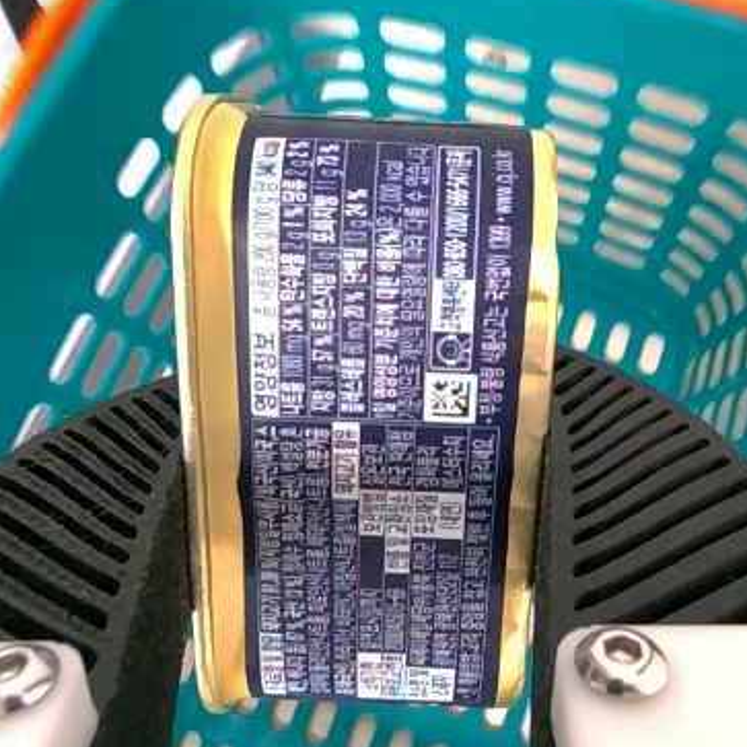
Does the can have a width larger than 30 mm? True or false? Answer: true
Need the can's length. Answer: That's around 82 mm.
